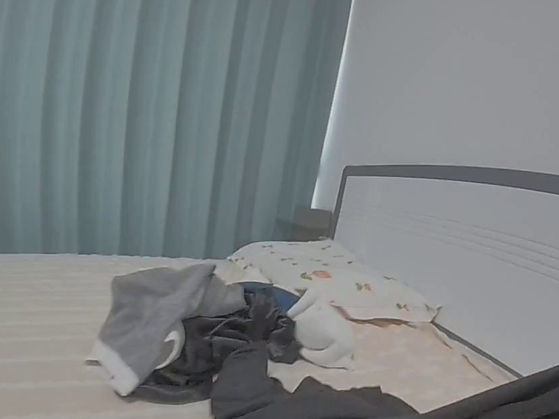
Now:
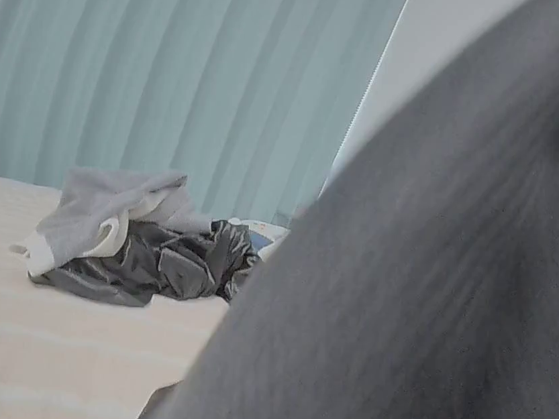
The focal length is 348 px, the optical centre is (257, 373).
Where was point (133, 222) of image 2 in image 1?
[184, 322]
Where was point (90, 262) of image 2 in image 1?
[164, 371]
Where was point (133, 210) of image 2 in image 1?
[184, 315]
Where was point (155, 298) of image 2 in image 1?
[215, 379]
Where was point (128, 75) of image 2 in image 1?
[106, 123]
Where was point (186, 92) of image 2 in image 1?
[165, 127]
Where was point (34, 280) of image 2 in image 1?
[124, 398]
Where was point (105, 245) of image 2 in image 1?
[173, 356]
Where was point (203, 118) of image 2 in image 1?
[188, 147]
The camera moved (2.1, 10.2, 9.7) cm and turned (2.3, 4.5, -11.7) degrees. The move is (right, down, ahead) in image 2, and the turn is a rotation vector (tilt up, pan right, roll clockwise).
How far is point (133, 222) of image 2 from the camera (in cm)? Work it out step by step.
Same point in image 1: (184, 322)
Lens distortion: too large to triangulate
Depth by eye ≈ 37.9 cm
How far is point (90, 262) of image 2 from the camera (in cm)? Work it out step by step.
Same point in image 1: (164, 371)
Lens distortion: too large to triangulate
Depth by eye ≈ 32.8 cm
